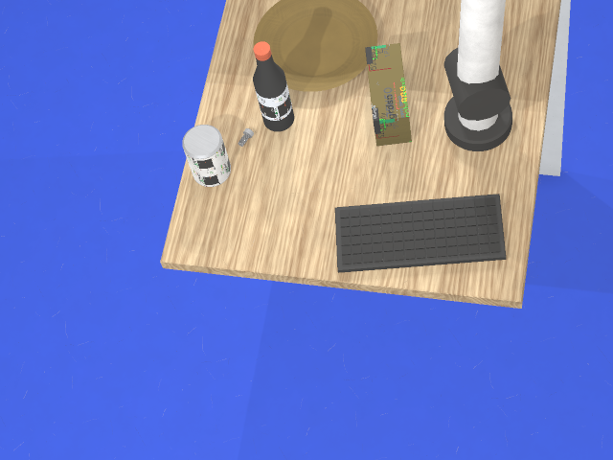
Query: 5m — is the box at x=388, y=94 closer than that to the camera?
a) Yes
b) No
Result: a
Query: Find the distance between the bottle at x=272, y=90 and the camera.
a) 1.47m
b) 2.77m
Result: b
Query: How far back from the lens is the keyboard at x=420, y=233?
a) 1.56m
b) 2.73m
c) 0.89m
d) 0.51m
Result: b
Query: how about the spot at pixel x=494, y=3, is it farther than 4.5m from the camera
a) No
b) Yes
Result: a
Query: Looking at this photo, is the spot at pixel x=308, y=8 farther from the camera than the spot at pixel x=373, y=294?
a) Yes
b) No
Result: b
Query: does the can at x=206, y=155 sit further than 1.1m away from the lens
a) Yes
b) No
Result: a
